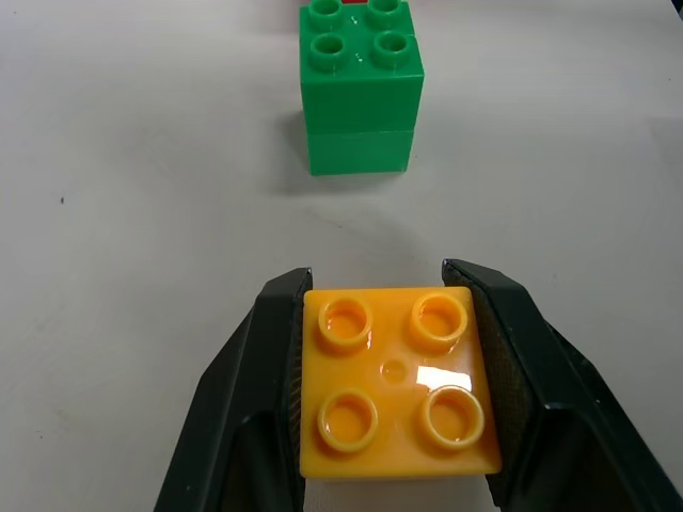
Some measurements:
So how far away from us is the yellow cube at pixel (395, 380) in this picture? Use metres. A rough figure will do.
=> 0.07 metres
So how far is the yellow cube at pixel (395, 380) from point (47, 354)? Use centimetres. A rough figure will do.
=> 9 centimetres
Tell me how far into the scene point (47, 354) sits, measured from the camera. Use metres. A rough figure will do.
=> 0.10 metres
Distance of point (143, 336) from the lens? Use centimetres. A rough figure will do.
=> 11 centimetres
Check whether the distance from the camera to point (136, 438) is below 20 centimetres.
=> Yes
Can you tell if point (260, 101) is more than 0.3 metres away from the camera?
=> No
